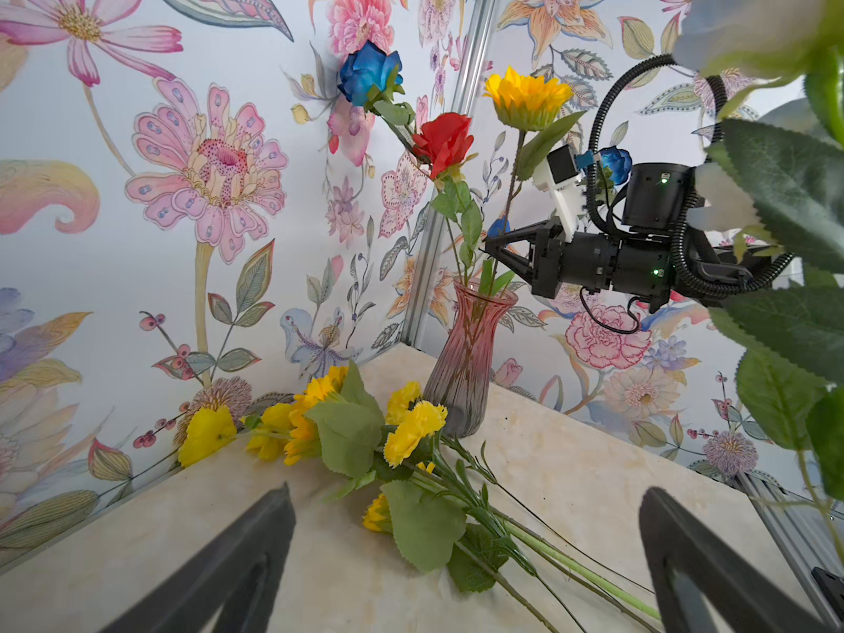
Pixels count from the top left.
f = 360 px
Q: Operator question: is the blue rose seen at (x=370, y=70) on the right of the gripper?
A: No.
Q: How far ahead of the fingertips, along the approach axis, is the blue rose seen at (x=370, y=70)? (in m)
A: 0.401m.
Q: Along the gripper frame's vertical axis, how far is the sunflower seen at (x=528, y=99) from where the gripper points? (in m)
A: Up 0.101m.
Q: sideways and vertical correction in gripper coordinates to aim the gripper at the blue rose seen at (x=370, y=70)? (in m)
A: Left 0.108m, then up 0.131m.
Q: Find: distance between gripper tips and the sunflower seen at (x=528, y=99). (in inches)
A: 12.9in.
